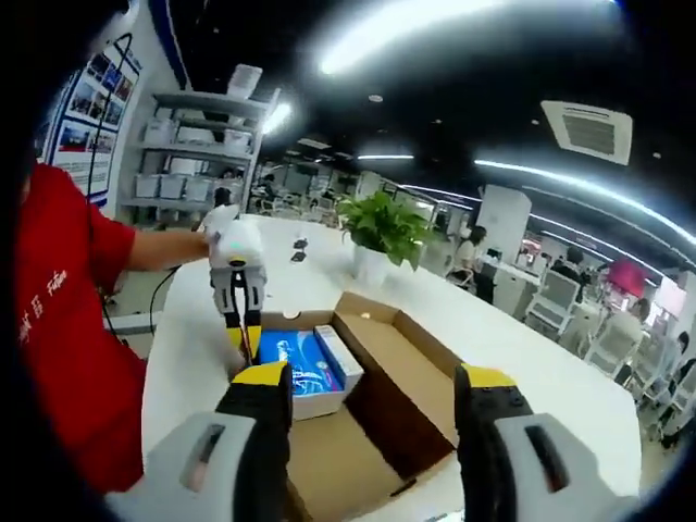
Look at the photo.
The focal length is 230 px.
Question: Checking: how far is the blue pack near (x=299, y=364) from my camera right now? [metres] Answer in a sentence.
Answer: Seen from the camera, the blue pack near (x=299, y=364) lies at a depth of 0.276 metres.

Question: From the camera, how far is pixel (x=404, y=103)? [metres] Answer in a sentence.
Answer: In camera coordinates, pixel (x=404, y=103) has a depth of 2.556 metres.

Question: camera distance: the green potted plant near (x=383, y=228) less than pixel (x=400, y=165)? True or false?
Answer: true

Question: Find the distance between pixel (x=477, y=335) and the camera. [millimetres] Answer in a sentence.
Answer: Pixel (x=477, y=335) lies at roughly 641 millimetres from the camera.

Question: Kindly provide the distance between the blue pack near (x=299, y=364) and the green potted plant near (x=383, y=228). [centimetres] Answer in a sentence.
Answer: In the real scene, the blue pack near (x=299, y=364) and the green potted plant near (x=383, y=228) are separated by 55.4 centimetres, point to point.

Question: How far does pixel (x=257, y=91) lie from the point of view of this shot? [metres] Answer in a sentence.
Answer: In this image, the depth of pixel (x=257, y=91) is roughly 2.350 metres.

